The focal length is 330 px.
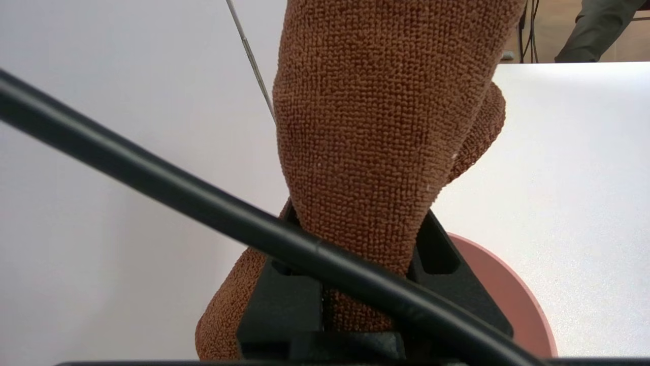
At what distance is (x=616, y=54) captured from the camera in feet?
4.47

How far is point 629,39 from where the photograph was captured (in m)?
1.41

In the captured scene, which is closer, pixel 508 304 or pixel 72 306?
pixel 508 304

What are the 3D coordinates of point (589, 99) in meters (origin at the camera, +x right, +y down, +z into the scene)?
(0.333, -0.108, 0.407)

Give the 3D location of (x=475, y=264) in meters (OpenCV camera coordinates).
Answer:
(0.102, 0.053, 0.219)

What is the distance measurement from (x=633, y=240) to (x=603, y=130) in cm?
15.6

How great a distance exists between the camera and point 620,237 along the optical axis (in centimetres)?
26.8

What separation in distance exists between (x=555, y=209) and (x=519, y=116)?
16.3cm

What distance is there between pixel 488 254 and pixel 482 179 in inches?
6.64

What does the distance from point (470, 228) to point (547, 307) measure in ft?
0.29

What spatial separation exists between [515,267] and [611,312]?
65 mm

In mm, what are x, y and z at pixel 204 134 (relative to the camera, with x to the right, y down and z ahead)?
(-109, -46, 299)

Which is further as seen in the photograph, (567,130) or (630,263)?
(567,130)

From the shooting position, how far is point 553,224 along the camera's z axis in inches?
11.52

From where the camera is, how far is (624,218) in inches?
10.95

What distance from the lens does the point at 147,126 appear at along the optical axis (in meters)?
0.28

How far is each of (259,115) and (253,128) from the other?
0.050 ft

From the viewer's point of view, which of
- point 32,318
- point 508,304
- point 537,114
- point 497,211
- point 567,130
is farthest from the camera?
point 537,114

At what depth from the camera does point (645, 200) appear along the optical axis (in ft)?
0.94

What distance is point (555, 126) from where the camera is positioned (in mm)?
387

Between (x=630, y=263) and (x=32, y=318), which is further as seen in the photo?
(x=630, y=263)

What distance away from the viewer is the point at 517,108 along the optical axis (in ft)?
1.41

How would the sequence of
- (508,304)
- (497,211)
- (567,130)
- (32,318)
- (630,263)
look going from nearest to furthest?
(508,304), (32,318), (630,263), (497,211), (567,130)
